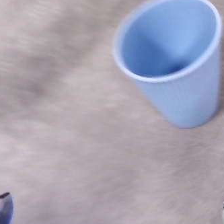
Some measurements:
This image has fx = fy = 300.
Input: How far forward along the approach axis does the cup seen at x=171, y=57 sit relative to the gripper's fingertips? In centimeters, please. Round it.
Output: 19 centimeters.
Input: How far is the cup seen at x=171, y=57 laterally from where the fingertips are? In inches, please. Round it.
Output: 2 inches to the right.
